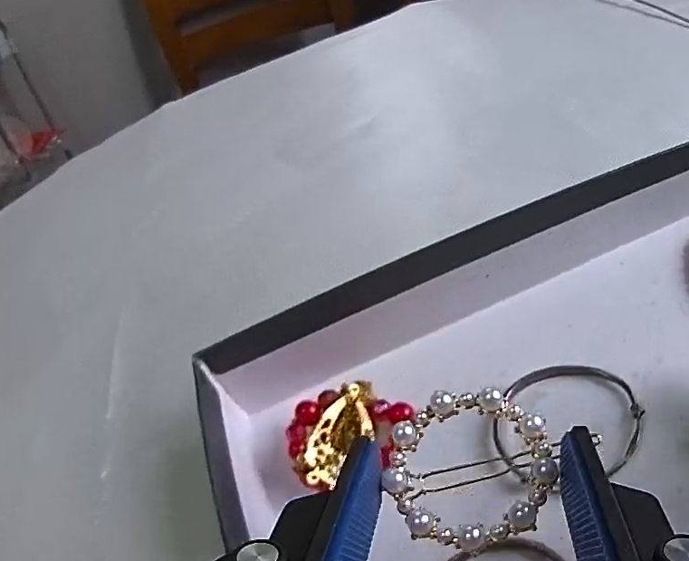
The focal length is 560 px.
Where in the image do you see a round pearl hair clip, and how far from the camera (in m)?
(470, 470), 0.170 m

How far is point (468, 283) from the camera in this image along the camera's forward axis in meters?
0.201

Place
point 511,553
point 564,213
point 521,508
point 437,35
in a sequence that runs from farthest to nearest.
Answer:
point 437,35, point 564,213, point 511,553, point 521,508

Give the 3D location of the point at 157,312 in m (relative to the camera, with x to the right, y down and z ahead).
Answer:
(-0.097, 0.015, 0.277)

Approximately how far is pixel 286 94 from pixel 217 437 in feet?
0.986

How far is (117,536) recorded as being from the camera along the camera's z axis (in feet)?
0.642

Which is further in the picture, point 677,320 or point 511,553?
point 677,320

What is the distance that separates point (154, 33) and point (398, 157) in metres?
0.933

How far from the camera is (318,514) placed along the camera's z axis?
94 mm

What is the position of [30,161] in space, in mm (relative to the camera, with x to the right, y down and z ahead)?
(-614, -226, 931)

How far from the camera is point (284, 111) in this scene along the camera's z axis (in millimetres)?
388

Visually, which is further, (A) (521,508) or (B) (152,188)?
(B) (152,188)

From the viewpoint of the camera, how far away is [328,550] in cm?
8.1

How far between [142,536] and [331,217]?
17.5cm

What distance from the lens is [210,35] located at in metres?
1.034

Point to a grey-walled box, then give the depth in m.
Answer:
[547,221], 0.195 m

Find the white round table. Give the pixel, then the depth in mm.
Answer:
[293, 149], 345 mm

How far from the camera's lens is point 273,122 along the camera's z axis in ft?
1.248

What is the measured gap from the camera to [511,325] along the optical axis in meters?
0.203

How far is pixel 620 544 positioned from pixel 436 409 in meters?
0.068
